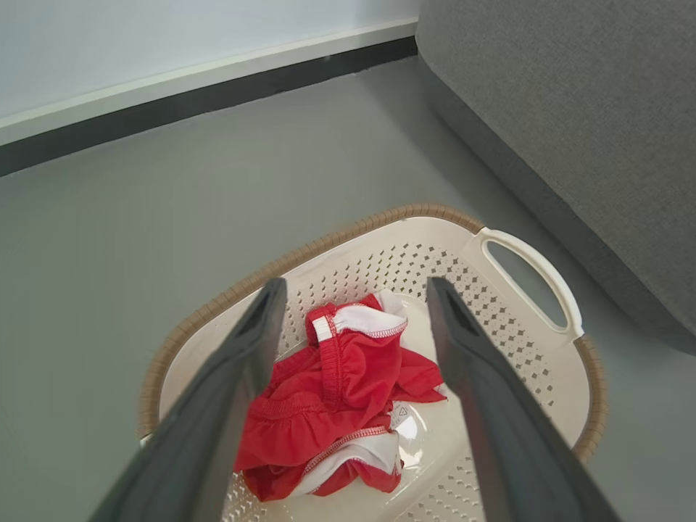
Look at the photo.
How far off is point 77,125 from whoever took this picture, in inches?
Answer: 17.0in
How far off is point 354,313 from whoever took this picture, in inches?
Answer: 12.8in
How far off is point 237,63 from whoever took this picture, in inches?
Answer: 18.6in
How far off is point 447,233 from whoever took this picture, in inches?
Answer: 12.5in
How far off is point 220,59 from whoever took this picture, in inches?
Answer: 18.4in
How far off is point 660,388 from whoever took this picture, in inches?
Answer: 15.7in
